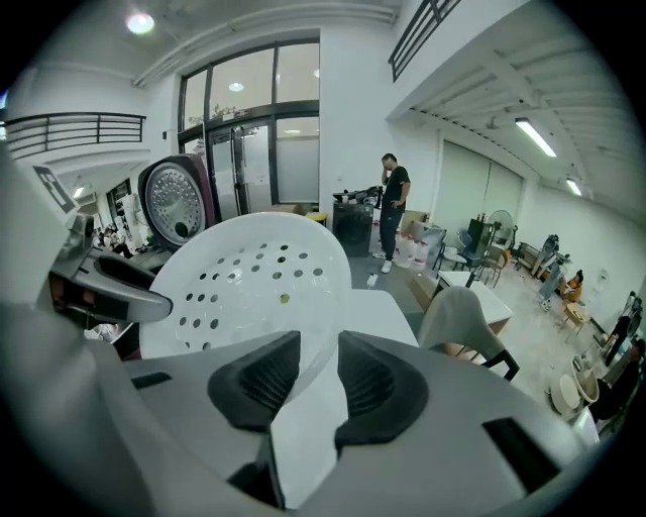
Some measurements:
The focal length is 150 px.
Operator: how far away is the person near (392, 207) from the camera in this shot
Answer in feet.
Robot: 6.1 feet
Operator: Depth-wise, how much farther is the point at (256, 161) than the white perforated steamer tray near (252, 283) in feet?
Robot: 8.5 feet
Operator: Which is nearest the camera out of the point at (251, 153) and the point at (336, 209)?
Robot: The point at (336, 209)
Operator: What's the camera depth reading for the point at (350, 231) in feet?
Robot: 7.5 feet
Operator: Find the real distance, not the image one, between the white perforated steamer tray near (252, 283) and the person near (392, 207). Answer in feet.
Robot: 6.9 feet
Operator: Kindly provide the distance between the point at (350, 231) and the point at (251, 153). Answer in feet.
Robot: 8.6 feet
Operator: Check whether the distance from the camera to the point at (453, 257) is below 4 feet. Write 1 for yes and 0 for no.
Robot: 0
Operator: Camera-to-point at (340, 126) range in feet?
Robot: 7.2 feet
